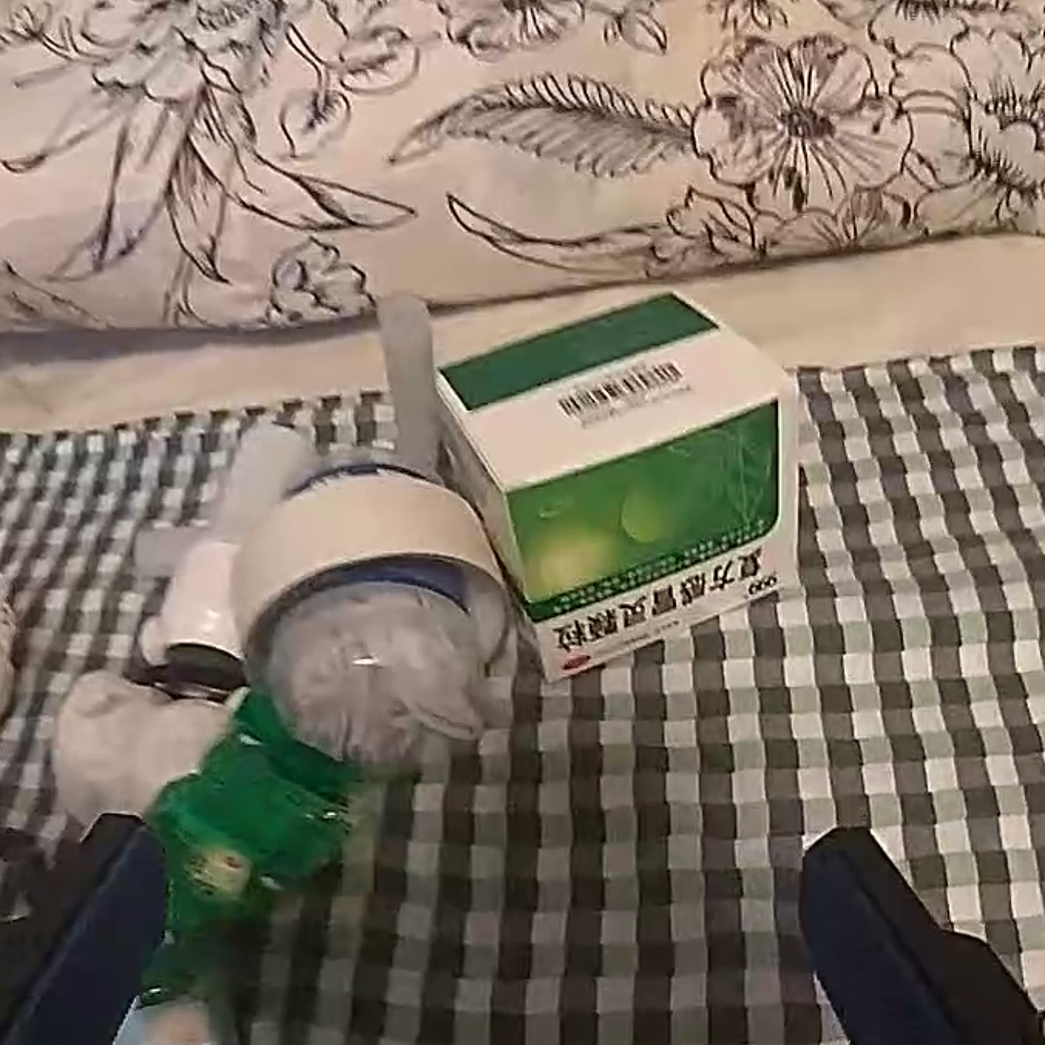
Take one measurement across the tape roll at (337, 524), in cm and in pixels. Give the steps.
Real size ~ 7.2 cm
Edges: (235, 562), (491, 546)
Size in pixels = sqrt((491 - 235)**2 + (562 - 546)**2) = 256 px
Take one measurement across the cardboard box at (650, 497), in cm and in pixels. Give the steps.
Real size ~ 10.0 cm
Edges: (578, 321), (700, 618)
Size in pixels = sqrt((700 - 578)**2 + (618 - 321)**2) = 321 px
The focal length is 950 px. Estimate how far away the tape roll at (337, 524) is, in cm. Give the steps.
Distance = focal length * real size / size in pixels = 950 * 7.2 / 256 = 26.7 cm
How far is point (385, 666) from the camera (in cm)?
26.3
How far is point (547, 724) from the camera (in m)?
0.283
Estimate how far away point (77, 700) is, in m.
0.268
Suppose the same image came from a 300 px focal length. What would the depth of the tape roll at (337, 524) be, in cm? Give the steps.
Distance = focal length * real size / size in pixels = 300 * 7.2 / 256 = 8.4 cm
